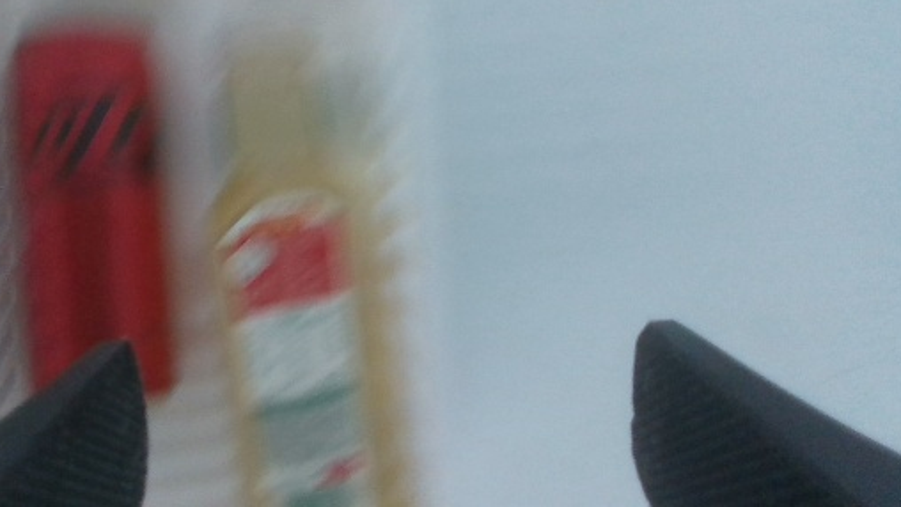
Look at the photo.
- fingertips to the red can seen at [89, 206], forward component along the gripper's pointing direction only?
- 155 millimetres
- distance left right from fingers to the red can seen at [89, 206]?
- Left 99 millimetres
